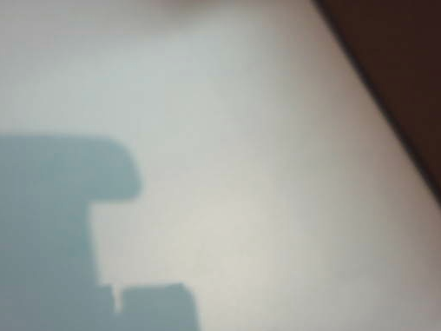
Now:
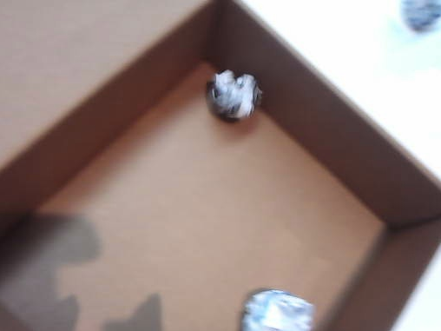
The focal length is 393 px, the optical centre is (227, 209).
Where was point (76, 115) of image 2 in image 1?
out of view
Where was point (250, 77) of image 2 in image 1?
out of view
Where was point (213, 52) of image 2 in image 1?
out of view
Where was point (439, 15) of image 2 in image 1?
out of view
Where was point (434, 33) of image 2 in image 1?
out of view
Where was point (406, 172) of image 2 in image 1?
out of view
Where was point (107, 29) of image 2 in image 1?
out of view
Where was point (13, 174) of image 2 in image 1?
out of view
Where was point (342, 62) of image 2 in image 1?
out of view
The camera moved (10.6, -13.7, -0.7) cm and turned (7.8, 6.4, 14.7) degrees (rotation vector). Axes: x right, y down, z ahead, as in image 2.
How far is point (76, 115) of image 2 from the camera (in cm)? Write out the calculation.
Same point in image 1: out of view, so can't triangulate
Depth by eye ≈ 19.5 cm
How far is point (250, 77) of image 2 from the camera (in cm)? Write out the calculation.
Same point in image 1: out of view, so can't triangulate
Depth by eye ≈ 26.7 cm
